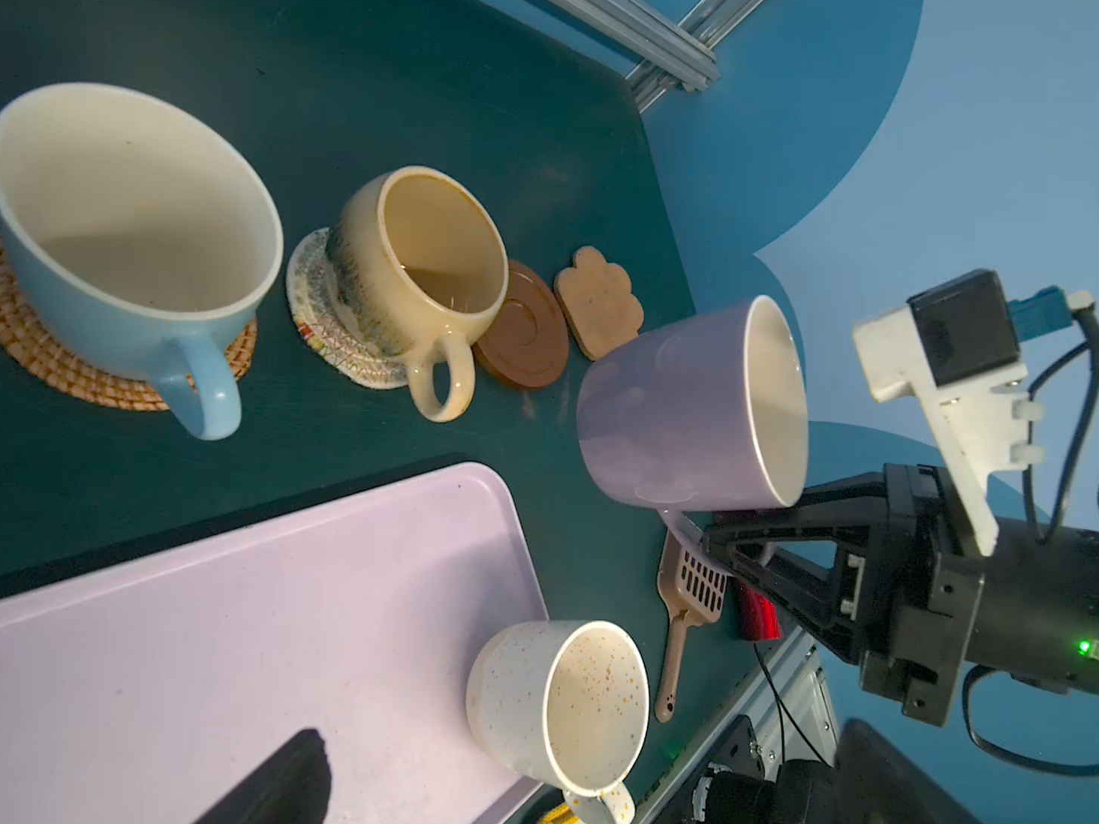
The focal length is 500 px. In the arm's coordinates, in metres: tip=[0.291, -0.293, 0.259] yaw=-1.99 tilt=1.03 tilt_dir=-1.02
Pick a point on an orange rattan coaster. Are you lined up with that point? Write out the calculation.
Orange rattan coaster: at (26, 332)
Where the gripper would land, going straight down: (255, 678)
Error right in the image ~ -0.117 m
Error up in the image ~ 0.144 m
Image right, in the arm's axes = (cos(yaw), sin(yaw)) = (cos(-1.99), sin(-1.99)) = (-0.407, -0.913)
Image up, in the arm's axes = (-sin(yaw), cos(yaw)) = (0.913, -0.407)
Move = error right * image right + error up * image up = -0.117 * (-0.407, -0.913) + 0.144 * (0.913, -0.407) = (0.179, 0.048) m
Goal = tip + move = (0.291, -0.293) + (0.179, 0.048) = (0.470, -0.245) m
Distance to move = sqrt(0.179**2 + 0.048**2) = 0.185 m
Lined up (within 0.02 m)? 0.185 >= 0.02, so no
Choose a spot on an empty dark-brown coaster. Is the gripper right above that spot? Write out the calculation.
Empty dark-brown coaster: at (525, 332)
Where the gripper would land, going straight down: (255, 678)
Error right in the image ~ 0.158 m
Error up in the image ~ 0.250 m
Image right, in the arm's axes = (cos(yaw), sin(yaw)) = (cos(-1.99), sin(-1.99)) = (-0.407, -0.913)
Image up, in the arm's axes = (-sin(yaw), cos(yaw)) = (0.913, -0.407)
Move = error right * image right + error up * image up = 0.158 * (-0.407, -0.913) + 0.250 * (0.913, -0.407) = (0.164, -0.246) m
Goal = tip + move = (0.291, -0.293) + (0.164, -0.246) = (0.455, -0.539) m
Distance to move = sqrt(0.164**2 + (-0.246)**2) = 0.296 m
Lined up (within 0.02 m)? 0.296 >= 0.02, so no
